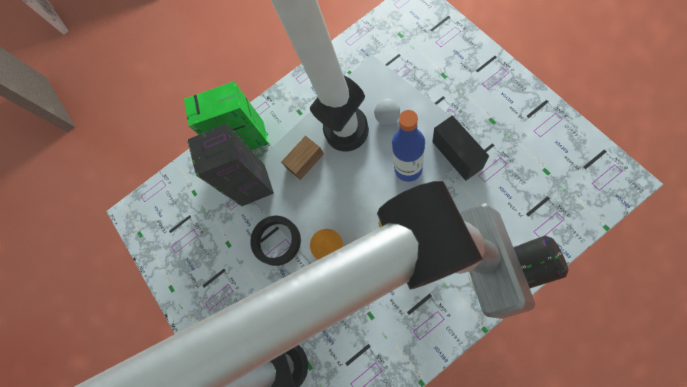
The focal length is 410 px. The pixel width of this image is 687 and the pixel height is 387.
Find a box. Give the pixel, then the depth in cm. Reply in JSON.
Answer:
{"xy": [229, 165], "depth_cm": 71.9}

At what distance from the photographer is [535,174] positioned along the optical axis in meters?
0.83

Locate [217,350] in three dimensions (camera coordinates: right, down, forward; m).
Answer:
(-0.097, 0.120, 0.312)

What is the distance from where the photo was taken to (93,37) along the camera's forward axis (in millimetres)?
2080

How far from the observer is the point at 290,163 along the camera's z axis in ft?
2.87

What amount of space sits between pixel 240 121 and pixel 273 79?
108.4 cm

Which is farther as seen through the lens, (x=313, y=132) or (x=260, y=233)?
(x=313, y=132)

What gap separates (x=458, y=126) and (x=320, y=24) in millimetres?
360

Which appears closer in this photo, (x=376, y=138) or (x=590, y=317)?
(x=376, y=138)

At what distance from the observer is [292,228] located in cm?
84.7

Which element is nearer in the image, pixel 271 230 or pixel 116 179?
pixel 271 230

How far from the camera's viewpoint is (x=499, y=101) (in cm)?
88.7

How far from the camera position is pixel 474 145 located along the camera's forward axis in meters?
0.79

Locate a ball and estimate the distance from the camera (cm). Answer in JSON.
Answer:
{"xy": [387, 112], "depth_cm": 85.9}

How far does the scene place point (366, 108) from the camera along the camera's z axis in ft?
3.05

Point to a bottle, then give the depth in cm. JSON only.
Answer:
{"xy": [408, 147], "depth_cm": 71.3}

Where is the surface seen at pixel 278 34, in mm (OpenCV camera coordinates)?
(-304, -742, 1906)

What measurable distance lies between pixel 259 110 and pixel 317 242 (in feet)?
1.24

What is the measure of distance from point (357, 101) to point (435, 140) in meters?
0.19

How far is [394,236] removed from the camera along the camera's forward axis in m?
0.36
